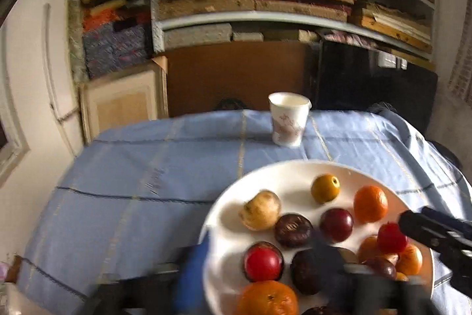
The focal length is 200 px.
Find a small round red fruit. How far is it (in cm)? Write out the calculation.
Location: (263, 263)
Endpoints: (243, 263), (283, 259)
Apparent span = sqrt((283 - 243)^2 + (263 - 259)^2) = 40 px
Physical span: about 3.4 cm
Depth = focal length * physical span / apparent span = 200 * 3.4 / 40 = 17.0 cm
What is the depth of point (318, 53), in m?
0.923
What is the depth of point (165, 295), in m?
0.058
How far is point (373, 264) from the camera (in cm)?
13.2
